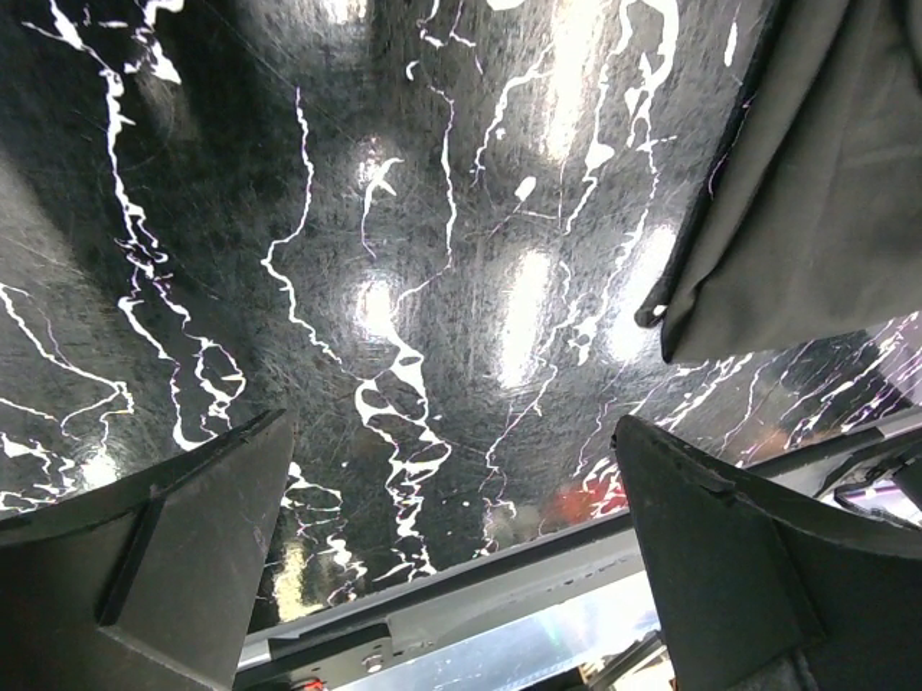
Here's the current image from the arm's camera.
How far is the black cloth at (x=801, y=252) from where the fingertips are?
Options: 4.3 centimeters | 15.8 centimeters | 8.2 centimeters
15.8 centimeters
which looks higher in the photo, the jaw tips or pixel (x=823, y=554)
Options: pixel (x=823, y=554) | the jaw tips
the jaw tips
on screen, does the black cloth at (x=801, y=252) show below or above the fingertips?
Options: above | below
above
